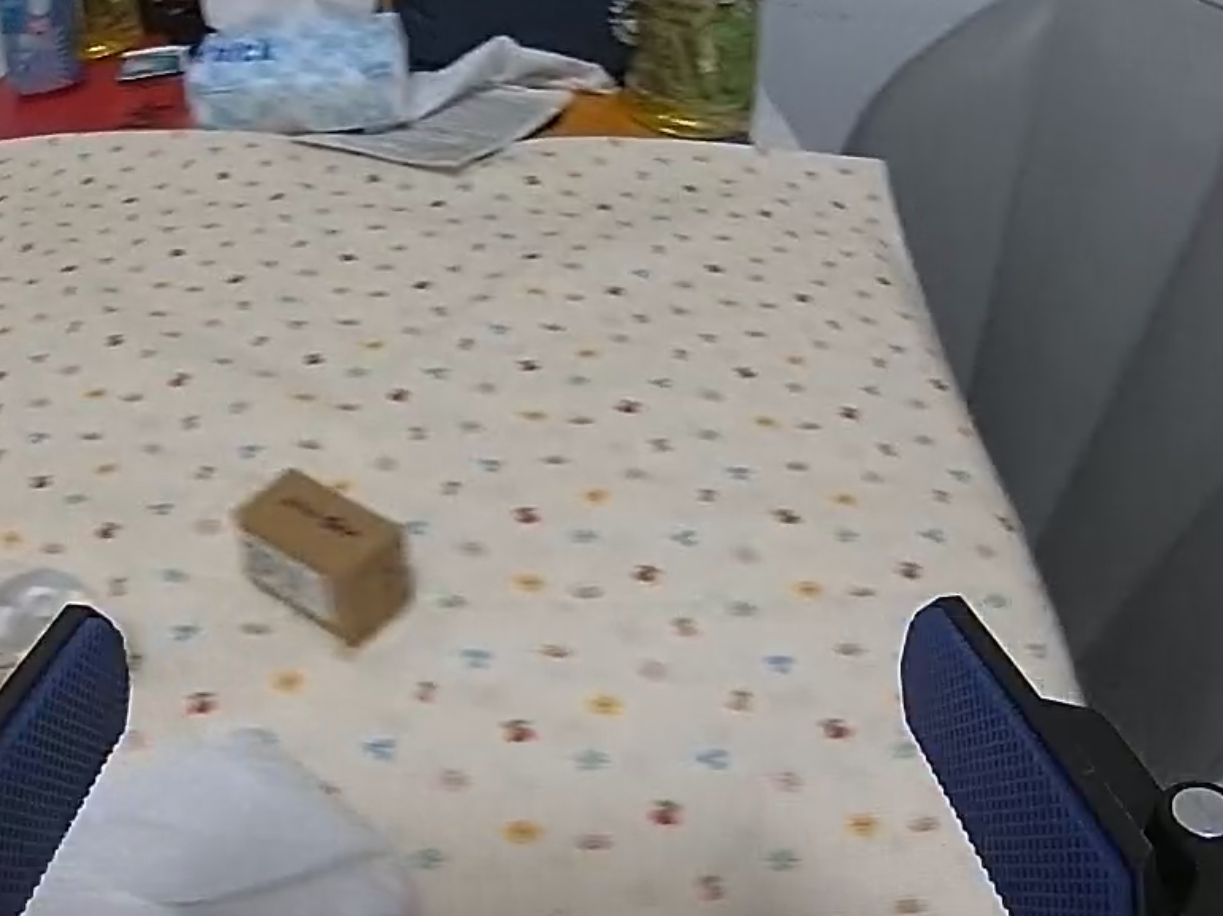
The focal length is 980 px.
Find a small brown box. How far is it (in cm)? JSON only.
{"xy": [324, 558], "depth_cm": 26.4}
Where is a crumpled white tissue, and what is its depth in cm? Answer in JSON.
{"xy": [226, 888], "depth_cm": 17.1}
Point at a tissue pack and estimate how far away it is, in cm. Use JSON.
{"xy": [297, 62], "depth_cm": 58.4}
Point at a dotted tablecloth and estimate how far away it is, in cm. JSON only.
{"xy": [591, 356], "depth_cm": 40.7}
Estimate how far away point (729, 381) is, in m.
0.394
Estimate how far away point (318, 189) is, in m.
0.537
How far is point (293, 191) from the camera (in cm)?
53.6
